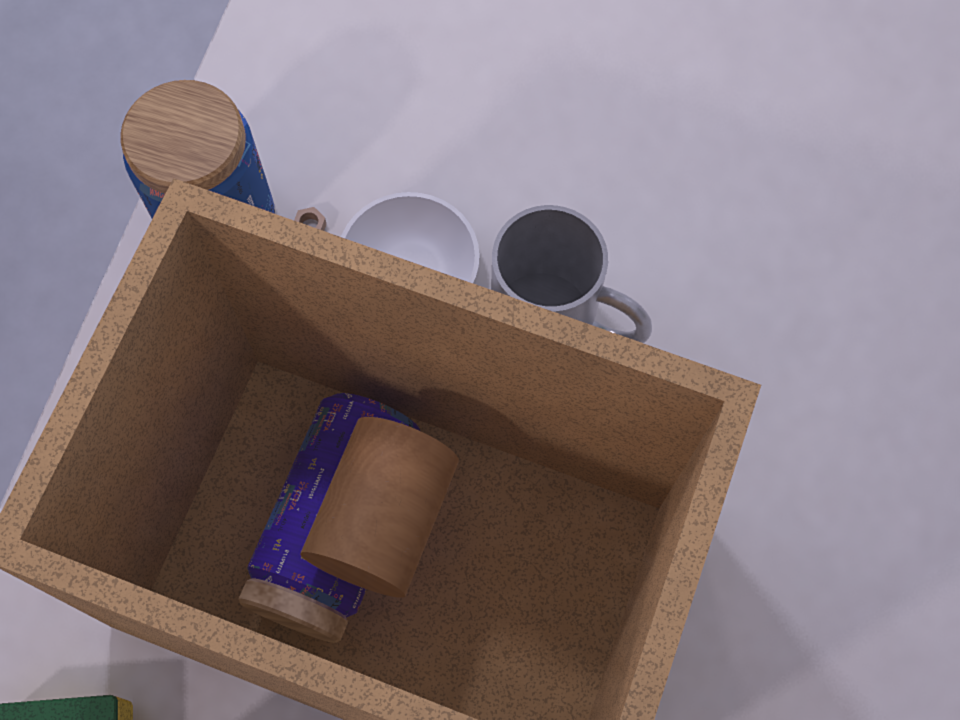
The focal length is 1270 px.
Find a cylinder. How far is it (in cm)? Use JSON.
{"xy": [381, 506], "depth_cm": 66.5}
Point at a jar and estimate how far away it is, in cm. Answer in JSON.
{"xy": [192, 145], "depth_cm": 74.4}
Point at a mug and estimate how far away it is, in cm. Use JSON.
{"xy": [560, 267], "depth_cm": 82.6}
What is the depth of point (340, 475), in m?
0.68
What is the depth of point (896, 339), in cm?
83.1
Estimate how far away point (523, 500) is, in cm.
79.0
